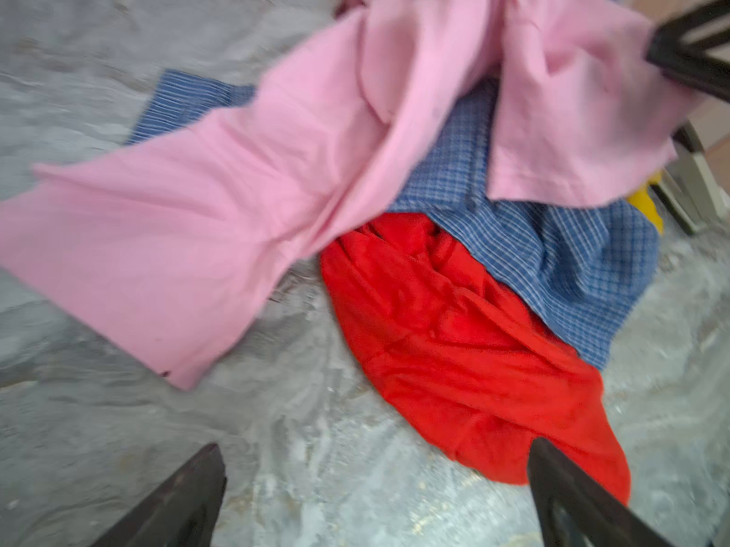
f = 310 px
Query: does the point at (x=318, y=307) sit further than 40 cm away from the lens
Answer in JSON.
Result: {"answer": false}
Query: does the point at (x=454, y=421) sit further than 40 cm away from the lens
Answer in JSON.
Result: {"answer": false}
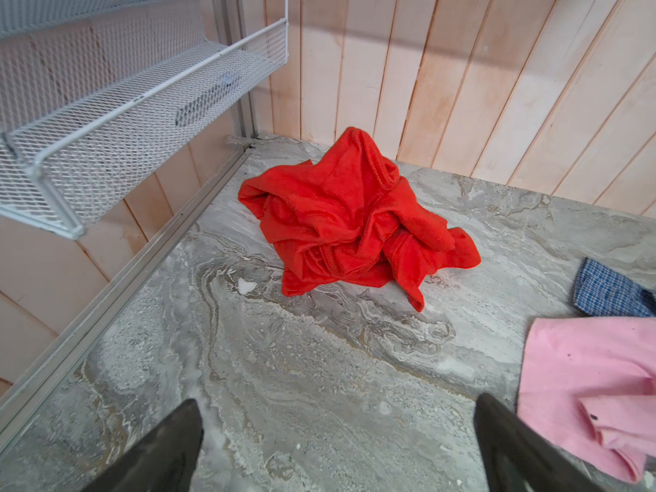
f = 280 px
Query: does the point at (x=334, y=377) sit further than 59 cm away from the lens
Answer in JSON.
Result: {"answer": false}
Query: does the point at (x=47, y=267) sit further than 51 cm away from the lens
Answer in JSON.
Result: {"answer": false}
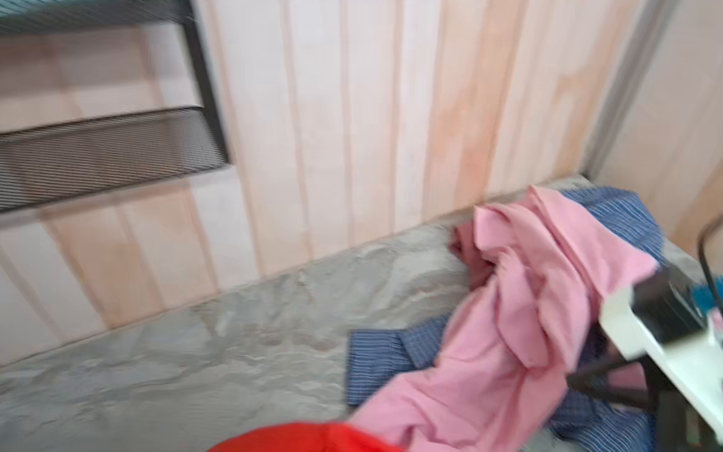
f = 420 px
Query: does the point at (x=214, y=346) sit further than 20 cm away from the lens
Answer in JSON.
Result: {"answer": true}
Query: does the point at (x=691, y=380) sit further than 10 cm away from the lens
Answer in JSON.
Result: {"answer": true}
